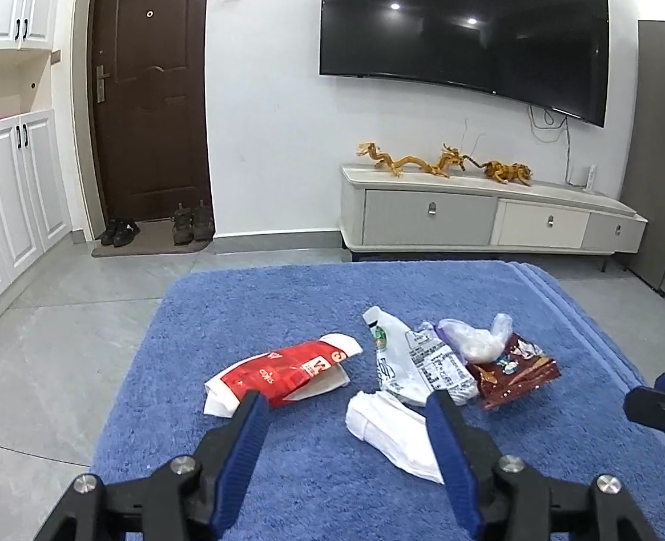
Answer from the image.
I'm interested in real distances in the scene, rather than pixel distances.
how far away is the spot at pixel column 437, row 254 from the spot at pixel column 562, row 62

roughly 123.9 cm

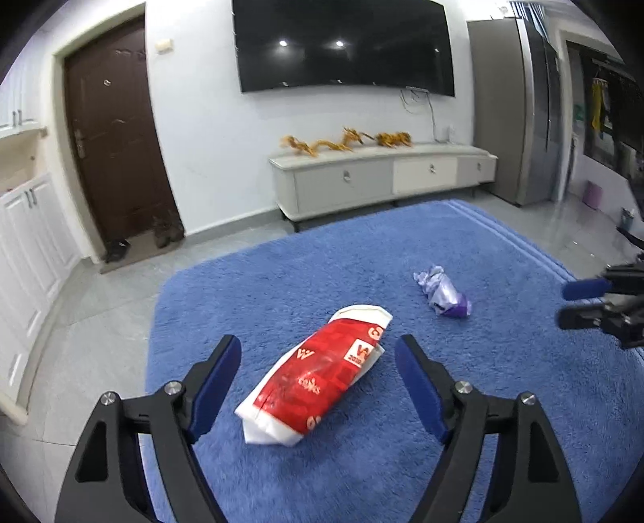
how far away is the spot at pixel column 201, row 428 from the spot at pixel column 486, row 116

roughly 245.7 cm

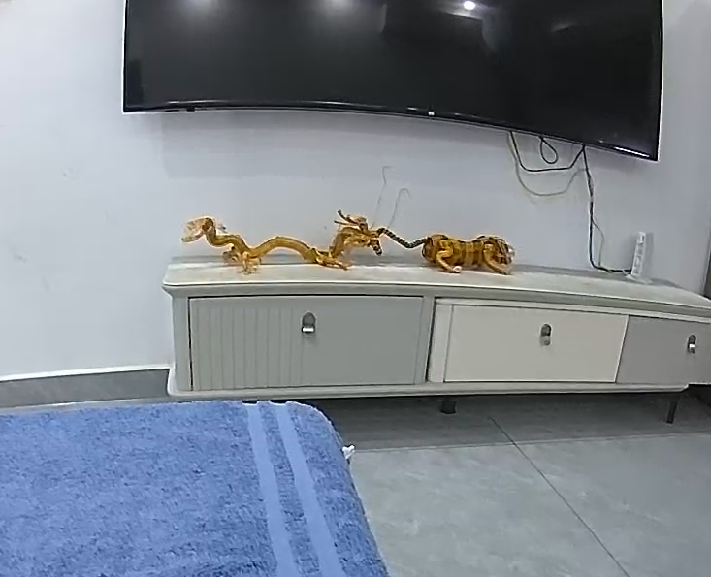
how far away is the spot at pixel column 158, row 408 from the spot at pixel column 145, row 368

roughly 117.5 cm

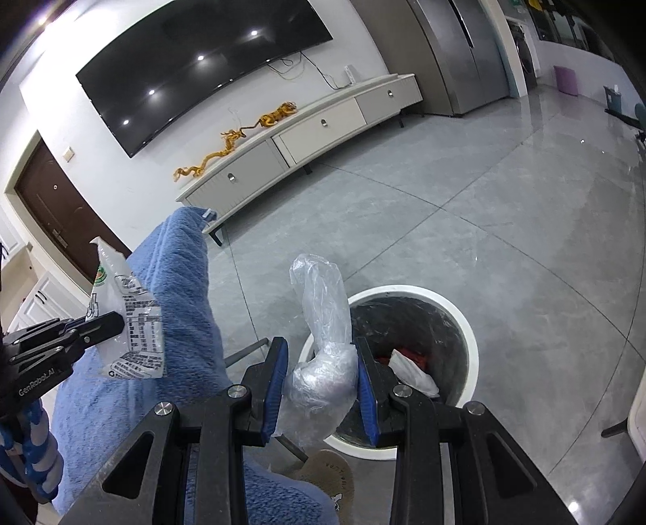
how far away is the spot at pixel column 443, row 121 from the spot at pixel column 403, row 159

roughly 65.2 cm

